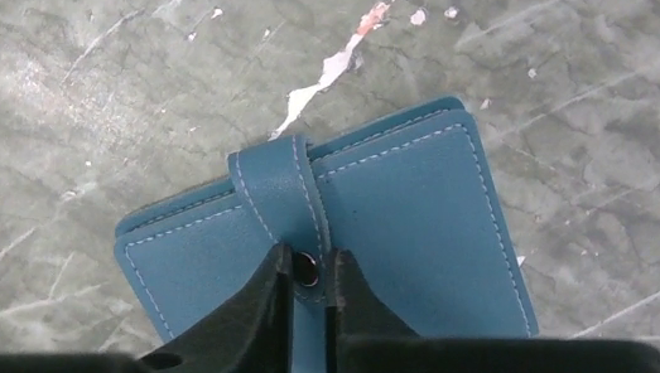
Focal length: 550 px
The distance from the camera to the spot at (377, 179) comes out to 15.2 centimeters.
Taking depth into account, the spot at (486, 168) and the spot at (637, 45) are 5.4 centimeters apart.
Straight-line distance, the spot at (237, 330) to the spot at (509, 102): 10.4 centimeters.
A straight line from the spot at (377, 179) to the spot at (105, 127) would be 7.6 centimeters long.
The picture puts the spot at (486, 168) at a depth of 15.3 centimeters.
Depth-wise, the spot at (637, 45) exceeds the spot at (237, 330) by 6.3 centimeters.
